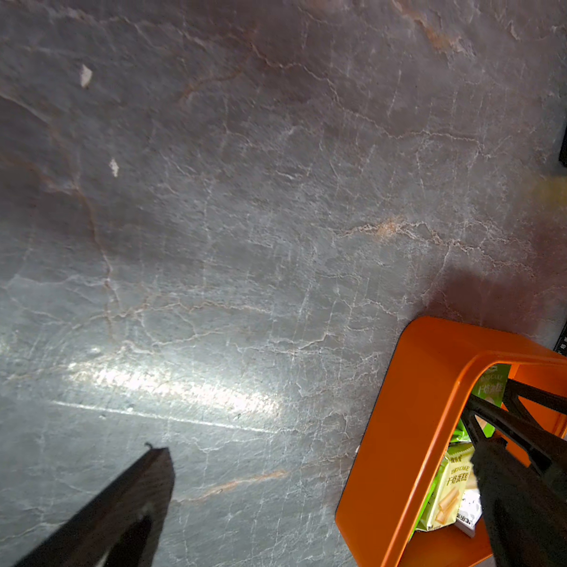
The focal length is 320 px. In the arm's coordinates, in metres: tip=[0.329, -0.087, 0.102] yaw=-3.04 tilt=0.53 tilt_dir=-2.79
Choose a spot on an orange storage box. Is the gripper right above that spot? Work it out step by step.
Orange storage box: at (446, 351)
Spot straight below the gripper: (240, 329)
Error right in the picture ≈ 0.121 m
Error up in the picture ≈ -0.029 m
Picture right, in the arm's axes = (cos(yaw), sin(yaw)) = (cos(-3.04), sin(-3.04)) = (-0.995, -0.101)
Picture up, in the arm's axes = (-sin(yaw), cos(yaw)) = (0.101, -0.995)
Move = error right * picture right + error up * picture up = 0.121 * (-0.995, -0.101) + (-0.029) * (0.101, -0.995) = (-0.123, 0.017) m
Goal = tip + move = (0.329, -0.087) + (-0.123, 0.017) = (0.206, -0.070) m
Length of the move = sqrt((-0.123)^2 + 0.017^2) = 0.124 m
Lined up (within 0.02 m)? 0.124 >= 0.02, so no
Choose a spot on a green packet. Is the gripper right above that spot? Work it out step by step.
Green packet: at (493, 381)
Spot straight below the gripper: (240, 329)
Error right in the picture ≈ 0.199 m
Error up in the picture ≈ -0.086 m
Picture right, in the arm's axes = (cos(yaw), sin(yaw)) = (cos(-3.04), sin(-3.04)) = (-0.995, -0.101)
Picture up, in the arm's axes = (-sin(yaw), cos(yaw)) = (0.101, -0.995)
Move = error right * picture right + error up * picture up = 0.199 * (-0.995, -0.101) + (-0.086) * (0.101, -0.995) = (-0.207, 0.065) m
Goal = tip + move = (0.329, -0.087) + (-0.207, 0.065) = (0.122, -0.022) m
Length of the move = sqrt((-0.207)^2 + 0.065^2) = 0.217 m
Lined up (within 0.02 m)? 0.217 >= 0.02, so no
